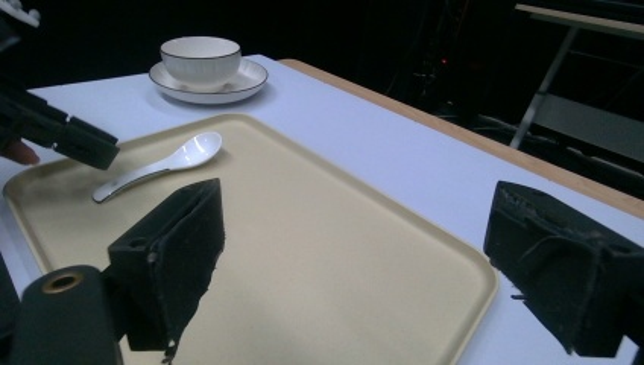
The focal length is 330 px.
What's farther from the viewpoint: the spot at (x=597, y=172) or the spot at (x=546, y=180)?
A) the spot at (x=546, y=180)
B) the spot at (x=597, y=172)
B
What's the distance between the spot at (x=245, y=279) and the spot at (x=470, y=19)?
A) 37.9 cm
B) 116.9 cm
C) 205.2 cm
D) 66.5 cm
C
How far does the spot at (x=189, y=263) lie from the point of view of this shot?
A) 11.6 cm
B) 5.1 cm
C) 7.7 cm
C
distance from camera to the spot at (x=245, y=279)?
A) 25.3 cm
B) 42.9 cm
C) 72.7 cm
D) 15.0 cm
A
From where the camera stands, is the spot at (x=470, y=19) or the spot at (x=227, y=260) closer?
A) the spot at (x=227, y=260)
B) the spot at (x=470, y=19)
A
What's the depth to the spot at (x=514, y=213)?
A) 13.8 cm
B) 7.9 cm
B
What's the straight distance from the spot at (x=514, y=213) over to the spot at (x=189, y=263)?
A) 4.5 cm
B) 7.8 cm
B
